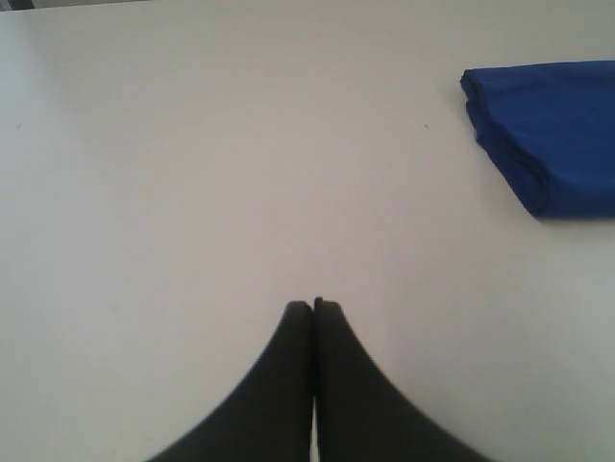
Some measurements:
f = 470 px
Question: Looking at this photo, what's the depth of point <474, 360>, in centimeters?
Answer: 24.2 cm

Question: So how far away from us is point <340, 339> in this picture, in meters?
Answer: 0.094 m

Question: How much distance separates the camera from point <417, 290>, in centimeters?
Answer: 27.6 cm

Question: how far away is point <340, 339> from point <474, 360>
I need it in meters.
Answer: 0.175 m

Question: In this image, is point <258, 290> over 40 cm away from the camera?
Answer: No

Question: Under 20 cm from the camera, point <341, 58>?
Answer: No

